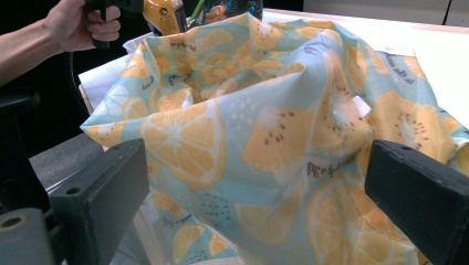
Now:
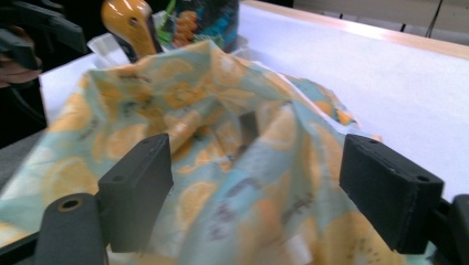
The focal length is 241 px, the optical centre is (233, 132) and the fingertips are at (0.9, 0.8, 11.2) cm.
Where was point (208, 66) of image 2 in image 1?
[245, 37]
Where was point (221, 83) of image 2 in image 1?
[259, 46]
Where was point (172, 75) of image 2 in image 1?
[213, 44]
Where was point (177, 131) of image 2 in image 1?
[218, 95]
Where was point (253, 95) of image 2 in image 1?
[286, 57]
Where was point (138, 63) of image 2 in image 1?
[187, 32]
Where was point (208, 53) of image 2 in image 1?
[246, 24]
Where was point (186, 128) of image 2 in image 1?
[225, 92]
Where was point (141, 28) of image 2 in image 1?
[170, 18]
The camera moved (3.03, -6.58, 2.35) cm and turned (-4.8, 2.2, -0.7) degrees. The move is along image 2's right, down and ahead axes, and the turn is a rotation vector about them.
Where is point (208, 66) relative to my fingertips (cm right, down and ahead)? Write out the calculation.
Same point in image 1: (245, 37)
Lens distortion: small
Without the rotation = (245, 37) rotated by (4.8, -2.2, 0.7) degrees = (237, 13)
Disparity in y = 13 - 66 = -53 px
Pixels from centre = 13 - 132 = -119 px
Depth = (focal length * move down - pixels from centre * move ahead) / disparity = (241 * (-6.58) - (-119) * 2.35) / (-53) = (-1585.78 - (-279.65)) / (-53) = -1306.13 / (-53) = 24.6 cm
Right of the camera = (x - centre x) * depth / focal length = (208 - 233) * 24.6 / 241 = -2.6 cm
Down from the camera = (y - centre y) * depth / focal length = (66 - 132) * 24.6 / 241 = -6.7 cm
From the fingertips = (right, down, depth) - fingertips = (-2.6, -6.7, 24.6) - (0.9, 0.8, 11.2) = (-3.5, -7.5, 13.4) cm
Is that point where the fingertips would close? no
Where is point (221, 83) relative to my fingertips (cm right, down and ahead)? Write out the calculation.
Same point in image 1: (259, 46)
Lens distortion: small
Without the rotation = (259, 46) rotated by (4.8, -2.2, 0.7) degrees = (252, 23)
Disparity in y = 23 - 83 = -60 px
Pixels from centre = 23 - 132 = -109 px
Depth = (focal length * move down - pixels from centre * move ahead) / disparity = (241 * (-6.58) - (-109) * 2.35) / (-60) = (-1585.78 - (-256.15)) / (-60) = -1329.63 / (-60) = 22.2 cm
Right of the camera = (x - centre x) * depth / focal length = (221 - 233) * 22.2 / 241 = -1.1 cm
Down from the camera = (y - centre y) * depth / focal length = (83 - 132) * 22.2 / 241 = -4.5 cm
From the fingertips = (right, down, depth) - fingertips = (-1.1, -4.5, 22.2) - (0.9, 0.8, 11.2) = (-2.0, -5.3, 11.0) cm
Is that point where the fingertips would close? no
